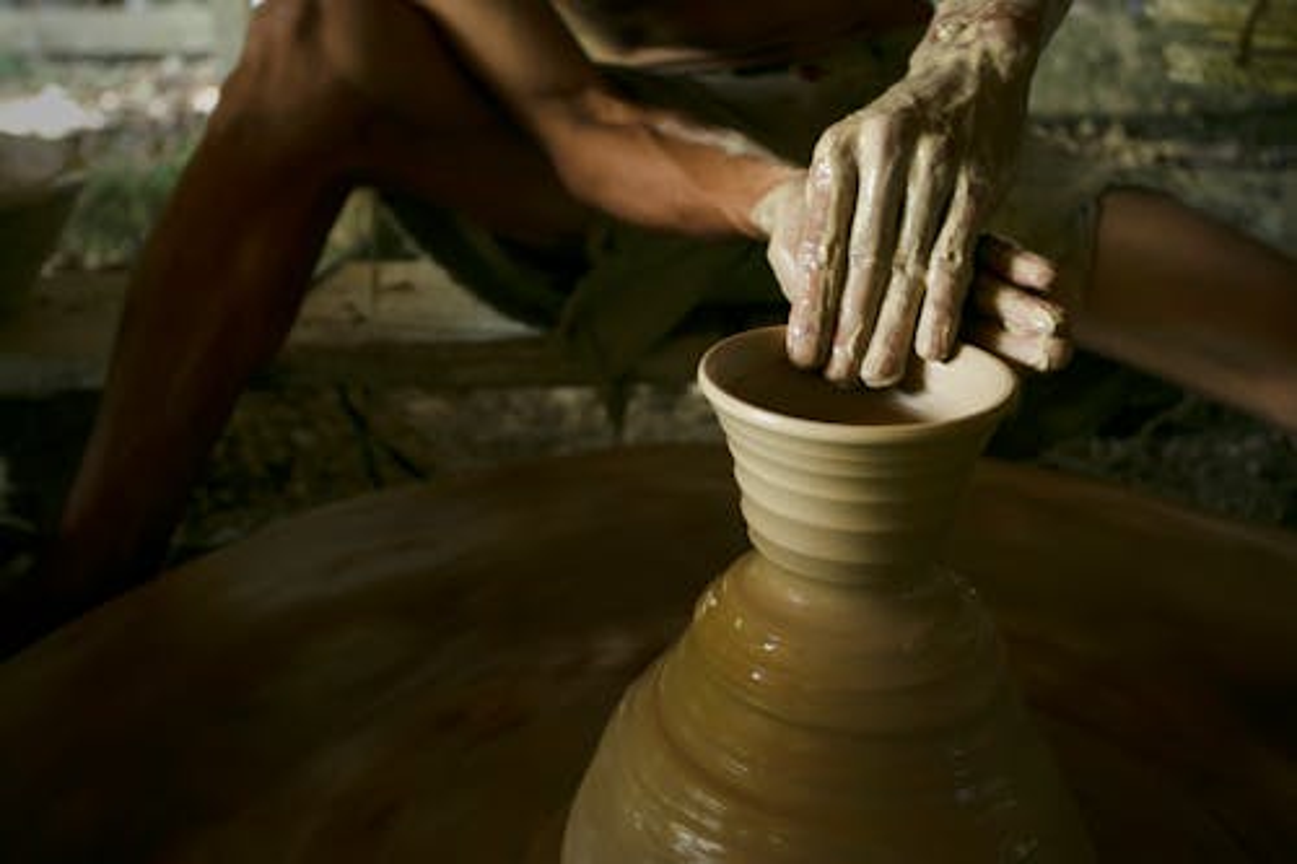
If I'm looking through this camera, how far away is the clay pot at pixel (x=833, y=649)?
Answer: roughly 112.3 centimeters
